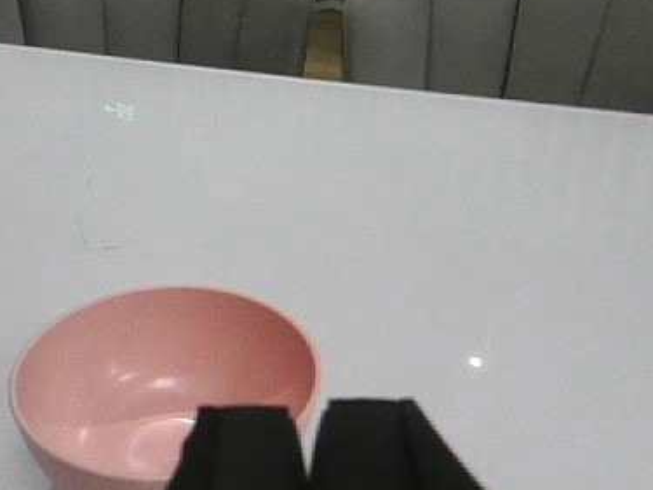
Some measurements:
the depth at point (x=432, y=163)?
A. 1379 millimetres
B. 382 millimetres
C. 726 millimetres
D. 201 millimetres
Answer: C. 726 millimetres
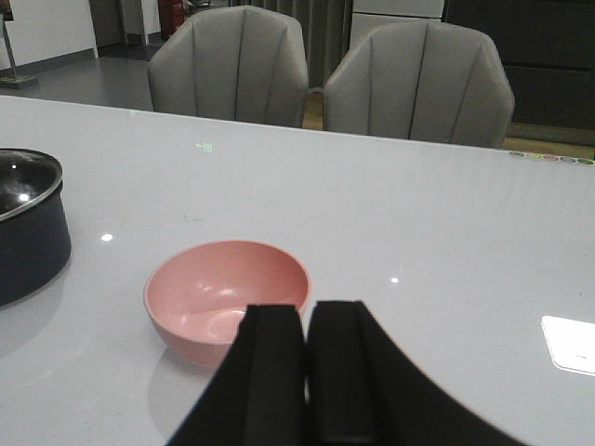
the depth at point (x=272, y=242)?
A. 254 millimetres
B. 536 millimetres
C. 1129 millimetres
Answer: B. 536 millimetres
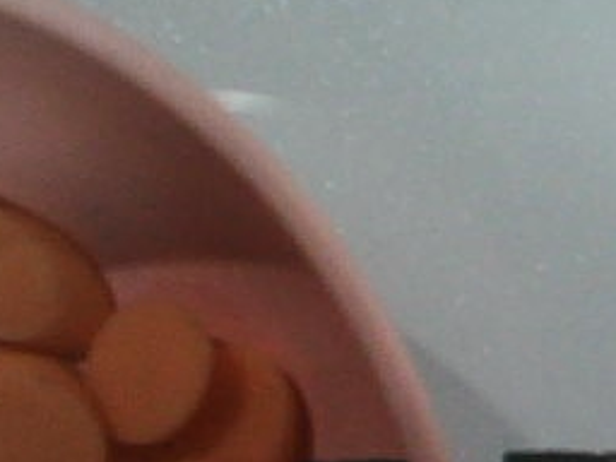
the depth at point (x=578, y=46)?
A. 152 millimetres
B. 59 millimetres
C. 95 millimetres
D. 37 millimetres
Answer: A. 152 millimetres
